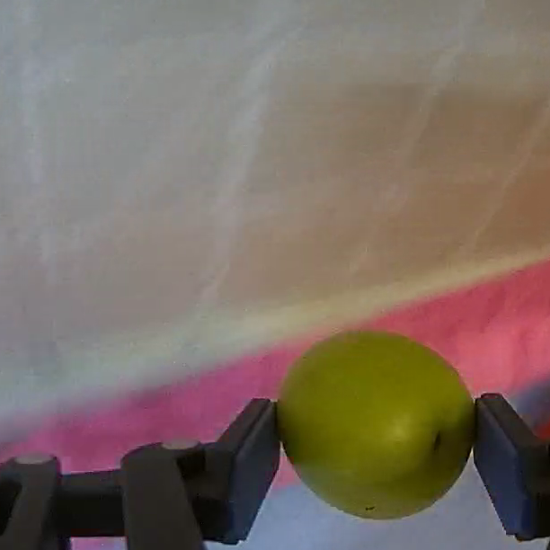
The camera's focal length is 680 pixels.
* **width across the green fruit at [375, 415]:** 0.04 m.
